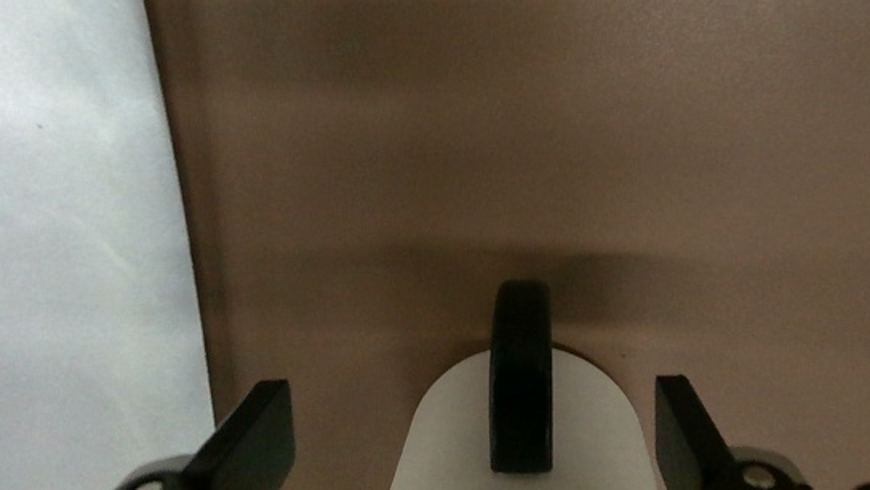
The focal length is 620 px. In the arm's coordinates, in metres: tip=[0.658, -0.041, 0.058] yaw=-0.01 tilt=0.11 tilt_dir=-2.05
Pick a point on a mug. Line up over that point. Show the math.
Mug: at (522, 461)
Spot straight below the gripper: (491, 292)
Offset right in the image ≈ 0.012 m
Offset up in the image ≈ -0.014 m
Image right, in the arm's axes = (cos(yaw), sin(yaw)) = (cos(-0.01), sin(-0.01)) = (1.000, -0.010)
Image up, in the arm's axes = (-sin(yaw), cos(yaw)) = (0.010, 1.000)
Move = offset right * image right + offset up * image up = 0.012 * (1.000, -0.010) + (-0.014) * (0.010, 1.000) = (0.012, -0.014) m
New position = tip + move = (0.658, -0.041) + (0.012, -0.014) = (0.670, -0.055) m
Length of the move = sqrt(0.012^2 + (-0.014)^2) = 0.018 m
Lined up already (within 0.02 m)? 0.018 < 0.02, so yes
